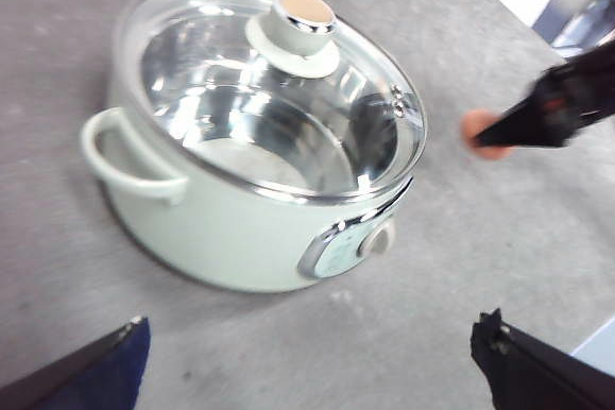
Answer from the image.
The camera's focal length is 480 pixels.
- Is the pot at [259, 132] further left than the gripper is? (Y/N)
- Y
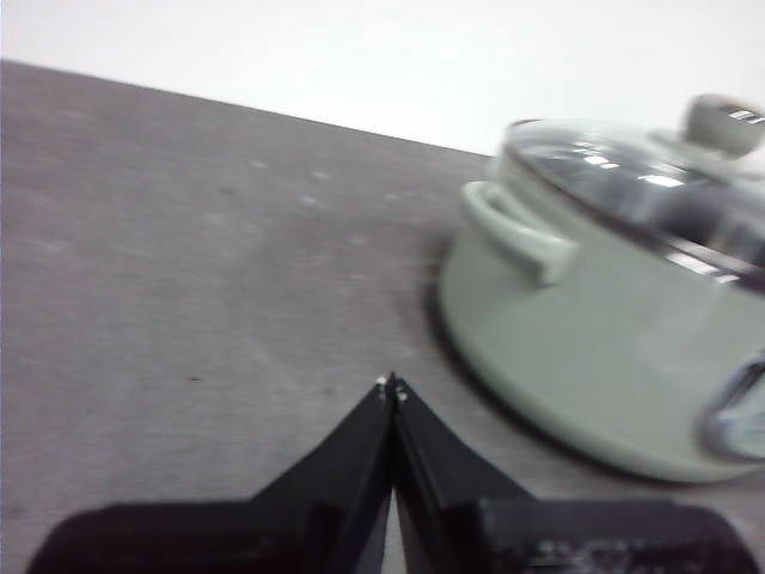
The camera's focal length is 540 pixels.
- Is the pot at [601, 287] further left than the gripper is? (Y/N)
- N
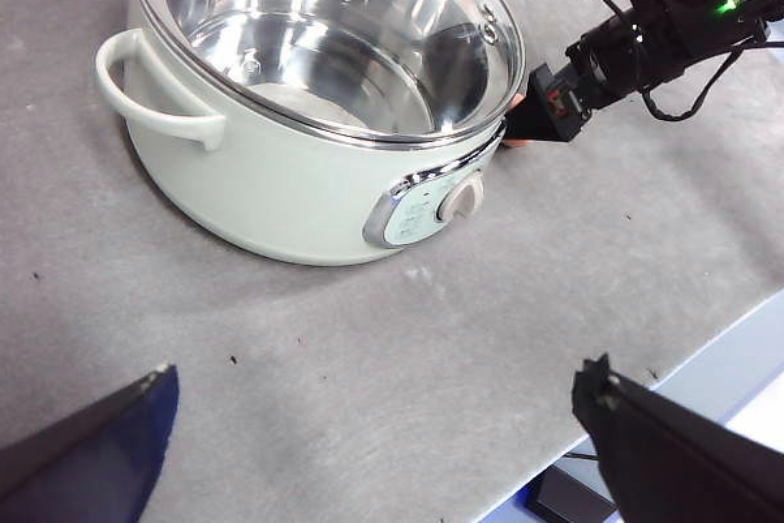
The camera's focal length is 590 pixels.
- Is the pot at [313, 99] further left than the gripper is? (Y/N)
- Y
